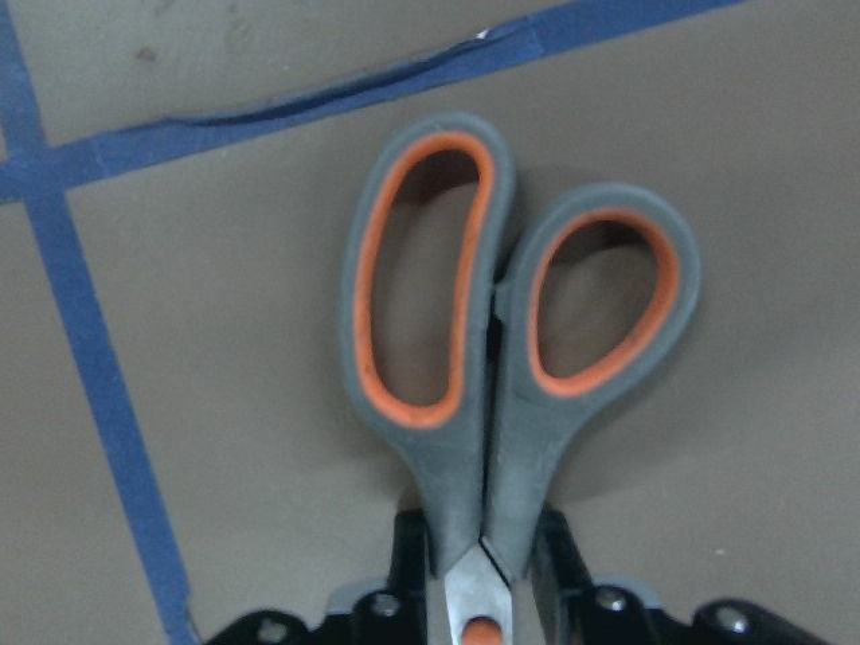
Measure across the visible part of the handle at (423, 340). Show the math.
Real span ~ 3.3 cm
Edge pixels: (341, 332), (484, 347)
Span in the image = sqrt((484 - 341)**2 + (347 - 332)**2) = 144 px
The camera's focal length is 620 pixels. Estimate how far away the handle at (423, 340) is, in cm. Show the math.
Distance = focal length * real span / span in the image = 620 * 3.3 / 144 = 14.2 cm
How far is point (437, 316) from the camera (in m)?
0.146
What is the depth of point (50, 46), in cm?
14.0
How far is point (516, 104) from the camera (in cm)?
14.0
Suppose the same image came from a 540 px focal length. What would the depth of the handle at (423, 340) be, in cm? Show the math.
Distance = focal length * real span / span in the image = 540 * 3.3 / 144 = 12.4 cm
